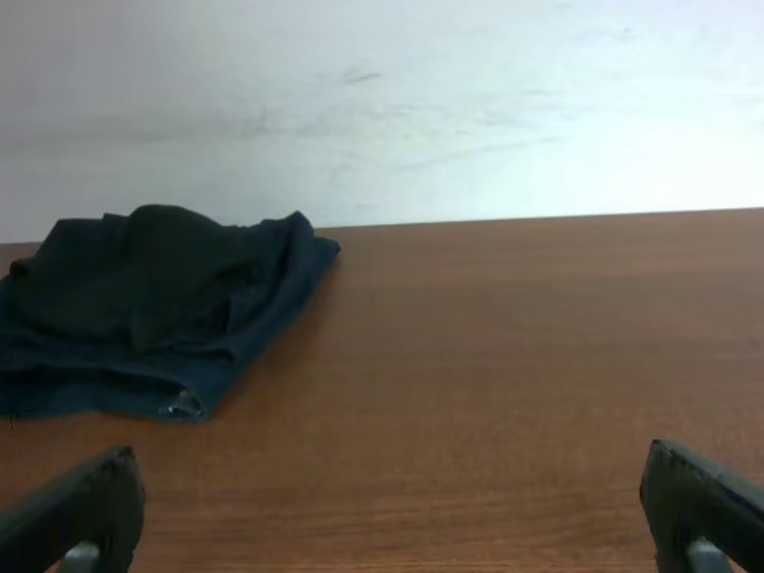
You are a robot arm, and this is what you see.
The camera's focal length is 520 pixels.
Prompt: Tell the distance of the fingers tips to the black cloth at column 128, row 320. In mm, please.
Response: roughly 343 millimetres

